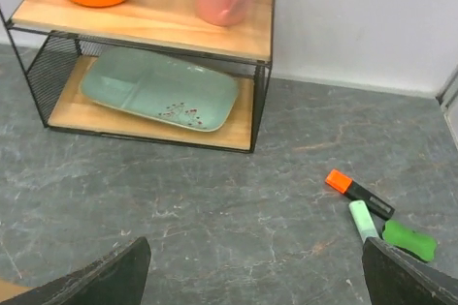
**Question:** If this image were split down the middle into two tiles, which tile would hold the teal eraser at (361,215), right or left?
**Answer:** right

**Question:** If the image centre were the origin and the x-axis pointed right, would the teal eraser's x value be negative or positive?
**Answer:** positive

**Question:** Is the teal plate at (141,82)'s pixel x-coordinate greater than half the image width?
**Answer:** no

